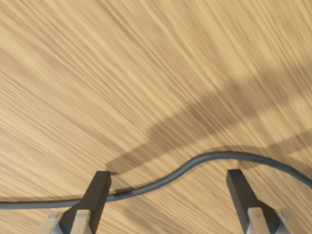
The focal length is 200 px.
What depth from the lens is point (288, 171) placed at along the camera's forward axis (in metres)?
0.13

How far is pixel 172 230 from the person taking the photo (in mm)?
172

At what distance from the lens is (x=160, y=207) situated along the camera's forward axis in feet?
0.52

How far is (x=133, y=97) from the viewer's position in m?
0.11

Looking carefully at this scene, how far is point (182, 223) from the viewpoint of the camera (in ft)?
0.55

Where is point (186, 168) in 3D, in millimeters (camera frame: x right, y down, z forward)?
(21, 35, 130)

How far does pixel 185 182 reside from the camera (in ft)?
0.47

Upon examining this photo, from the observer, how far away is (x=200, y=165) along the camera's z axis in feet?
0.45

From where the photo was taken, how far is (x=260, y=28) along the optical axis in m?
0.09

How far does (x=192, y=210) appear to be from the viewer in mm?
159

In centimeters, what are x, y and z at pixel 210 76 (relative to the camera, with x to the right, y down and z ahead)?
(3.0, -2.2, 10.6)

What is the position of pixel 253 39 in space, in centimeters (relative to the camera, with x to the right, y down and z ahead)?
(4.9, -3.8, 9.6)
